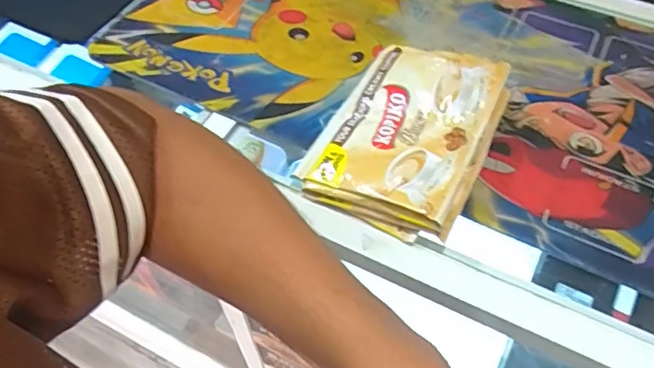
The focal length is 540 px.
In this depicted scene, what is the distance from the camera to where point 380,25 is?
557mm

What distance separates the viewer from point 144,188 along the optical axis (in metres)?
0.287

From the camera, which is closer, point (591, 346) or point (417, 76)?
point (591, 346)

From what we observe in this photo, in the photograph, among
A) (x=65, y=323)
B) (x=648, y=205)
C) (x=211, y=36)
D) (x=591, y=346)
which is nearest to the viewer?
(x=65, y=323)

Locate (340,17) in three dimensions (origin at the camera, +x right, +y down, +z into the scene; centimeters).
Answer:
(1.4, -17.3, 55.8)

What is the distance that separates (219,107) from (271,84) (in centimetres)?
5.4

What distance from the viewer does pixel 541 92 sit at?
0.499 metres

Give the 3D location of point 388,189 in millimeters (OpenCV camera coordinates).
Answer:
(45, 4, 394)

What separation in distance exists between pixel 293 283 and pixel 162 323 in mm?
1054

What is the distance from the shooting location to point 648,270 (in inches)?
15.54

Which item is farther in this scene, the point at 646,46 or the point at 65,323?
the point at 646,46

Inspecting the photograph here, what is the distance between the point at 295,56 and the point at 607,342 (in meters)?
0.362

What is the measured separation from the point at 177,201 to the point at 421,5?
391mm

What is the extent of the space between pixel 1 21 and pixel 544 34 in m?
0.764

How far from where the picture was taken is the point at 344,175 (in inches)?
16.23

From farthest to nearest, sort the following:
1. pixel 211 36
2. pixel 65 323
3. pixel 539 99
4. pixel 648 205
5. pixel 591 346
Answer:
pixel 211 36, pixel 539 99, pixel 648 205, pixel 591 346, pixel 65 323

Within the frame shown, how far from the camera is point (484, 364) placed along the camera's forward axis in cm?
53.0

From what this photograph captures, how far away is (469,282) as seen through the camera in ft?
1.338

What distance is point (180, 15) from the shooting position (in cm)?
56.4

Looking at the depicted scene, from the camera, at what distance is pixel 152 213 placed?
11.36 inches

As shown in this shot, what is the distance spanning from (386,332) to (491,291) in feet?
0.530

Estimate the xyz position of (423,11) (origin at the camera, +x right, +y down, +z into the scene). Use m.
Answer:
(0.102, -0.181, 0.566)

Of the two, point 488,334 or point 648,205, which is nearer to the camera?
point 648,205
